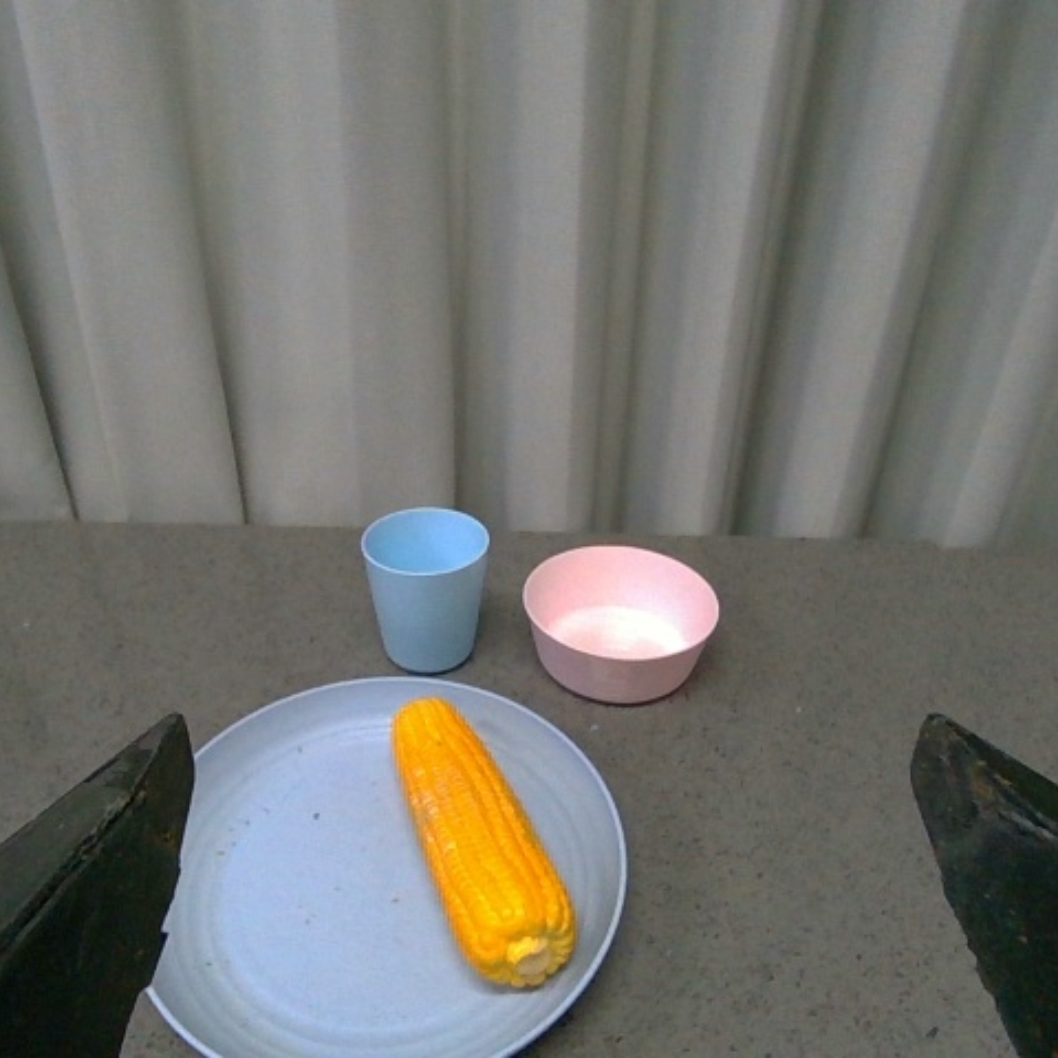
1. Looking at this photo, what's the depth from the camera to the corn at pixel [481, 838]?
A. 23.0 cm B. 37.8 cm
B. 37.8 cm
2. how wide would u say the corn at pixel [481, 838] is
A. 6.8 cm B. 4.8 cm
B. 4.8 cm
